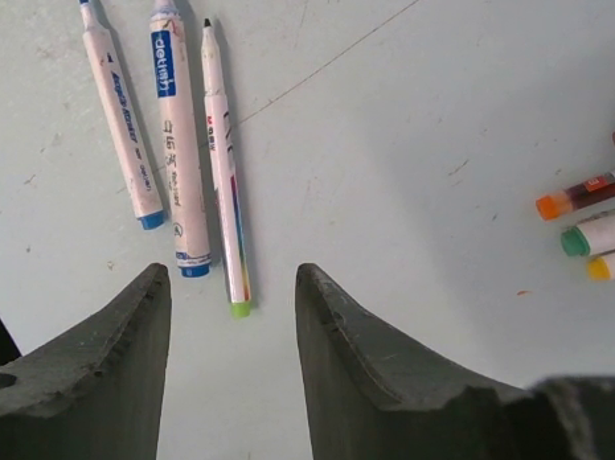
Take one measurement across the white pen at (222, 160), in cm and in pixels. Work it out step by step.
Physical span ≈ 13.3 cm
Edge pixels: (205, 20), (242, 317)
Apparent span = √((242 - 205)² + (317 - 20)²) = 299 px
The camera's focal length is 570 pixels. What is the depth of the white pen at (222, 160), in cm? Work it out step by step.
Depth = focal length · physical span / apparent span = 570 · 13.3 / 299 = 25.4 cm
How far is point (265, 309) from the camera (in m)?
0.265
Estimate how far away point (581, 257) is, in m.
0.231
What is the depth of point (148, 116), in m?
0.263
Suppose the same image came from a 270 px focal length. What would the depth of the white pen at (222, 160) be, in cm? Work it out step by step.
Depth = focal length · physical span / apparent span = 270 · 13.3 / 299 = 12.0 cm
